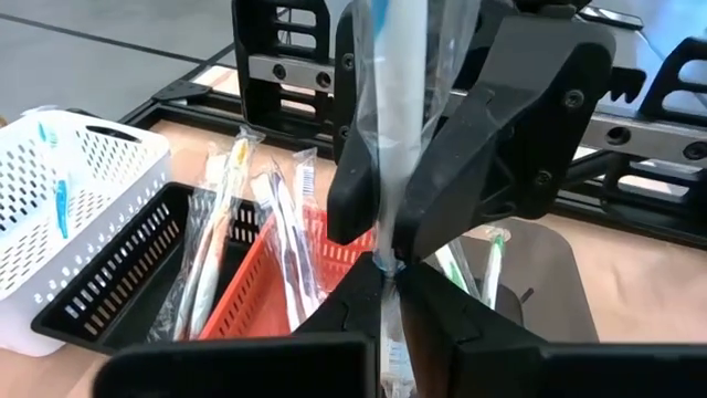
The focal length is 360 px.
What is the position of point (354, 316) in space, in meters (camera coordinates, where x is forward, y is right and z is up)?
(0.067, 0.000, -0.021)

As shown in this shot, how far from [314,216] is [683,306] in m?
0.380

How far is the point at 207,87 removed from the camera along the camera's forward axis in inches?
20.74

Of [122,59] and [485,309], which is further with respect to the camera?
[122,59]

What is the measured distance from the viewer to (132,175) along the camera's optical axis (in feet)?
1.200

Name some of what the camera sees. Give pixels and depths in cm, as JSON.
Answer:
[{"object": "red tray", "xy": [249, 293], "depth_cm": 28.3}]

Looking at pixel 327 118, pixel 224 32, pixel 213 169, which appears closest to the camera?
pixel 327 118

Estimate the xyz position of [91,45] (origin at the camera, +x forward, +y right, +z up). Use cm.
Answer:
(254.1, -190.4, 112.4)

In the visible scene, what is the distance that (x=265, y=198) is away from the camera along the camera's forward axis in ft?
1.031

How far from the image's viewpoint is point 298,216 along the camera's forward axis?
308 mm

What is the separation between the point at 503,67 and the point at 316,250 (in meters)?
0.234

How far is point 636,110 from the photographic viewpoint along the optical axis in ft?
0.380

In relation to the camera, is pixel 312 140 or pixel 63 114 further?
pixel 312 140

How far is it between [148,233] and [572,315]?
1.156 ft

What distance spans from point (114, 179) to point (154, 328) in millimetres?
191

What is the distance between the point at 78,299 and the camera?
0.256m

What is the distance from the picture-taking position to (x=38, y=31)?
2620 millimetres

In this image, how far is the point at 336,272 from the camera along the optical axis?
34.1cm
